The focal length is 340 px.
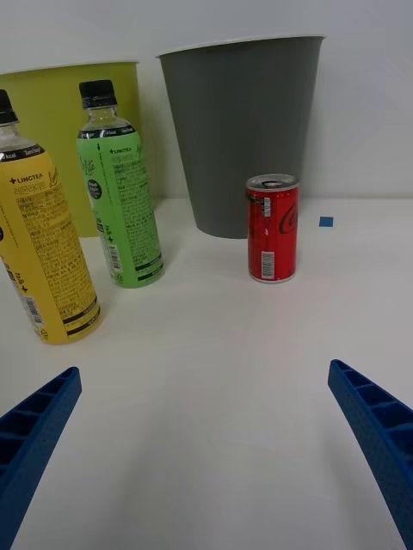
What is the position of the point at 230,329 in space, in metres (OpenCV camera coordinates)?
(0.023, 0.049, 0.307)

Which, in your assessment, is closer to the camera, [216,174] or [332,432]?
[332,432]

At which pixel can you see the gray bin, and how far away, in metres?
(241, 129), 0.386 metres

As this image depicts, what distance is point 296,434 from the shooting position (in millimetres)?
214

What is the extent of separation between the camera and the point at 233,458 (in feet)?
0.67

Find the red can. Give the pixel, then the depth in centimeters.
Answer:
(272,229), 32.8 centimeters

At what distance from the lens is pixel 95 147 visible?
304mm

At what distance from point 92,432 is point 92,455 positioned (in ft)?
0.05

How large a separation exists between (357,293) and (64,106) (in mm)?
406

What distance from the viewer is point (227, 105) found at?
37.2 cm

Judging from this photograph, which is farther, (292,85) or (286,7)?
(286,7)

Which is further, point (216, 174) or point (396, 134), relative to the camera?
point (396, 134)

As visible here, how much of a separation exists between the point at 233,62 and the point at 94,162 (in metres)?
0.18

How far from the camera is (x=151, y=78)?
0.55 m

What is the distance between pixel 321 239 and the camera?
0.44m

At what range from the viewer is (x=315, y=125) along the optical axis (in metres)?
0.52

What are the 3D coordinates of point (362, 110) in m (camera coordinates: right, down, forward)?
(0.232, -0.245, 0.493)

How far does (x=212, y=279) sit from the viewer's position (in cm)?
38.3

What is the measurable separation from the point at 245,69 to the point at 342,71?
0.21 m
